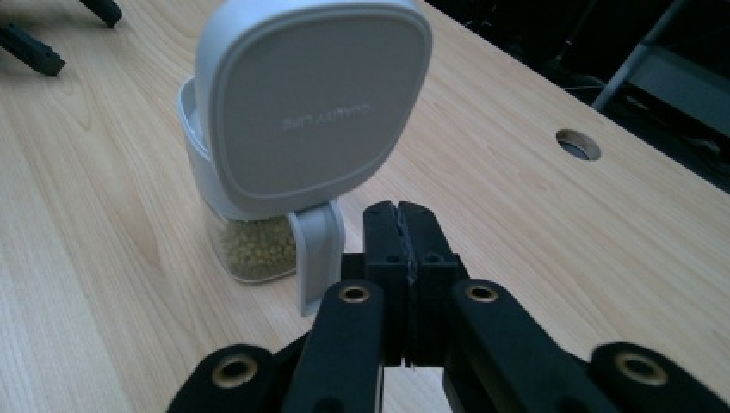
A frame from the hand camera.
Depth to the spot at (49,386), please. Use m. 0.180 meters
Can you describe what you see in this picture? A black gripper is in front of a clear container with a raised pale lid, a handle and small greenish grains inside, standing on a light wood-grain table.
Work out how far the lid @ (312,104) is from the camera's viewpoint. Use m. 0.115 meters
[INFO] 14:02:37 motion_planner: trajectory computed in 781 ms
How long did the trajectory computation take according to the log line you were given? 781 ms
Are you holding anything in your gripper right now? No, my gripper's fingers are closed together with nothing visible between them.
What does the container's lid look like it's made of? Pale grey or white plastic
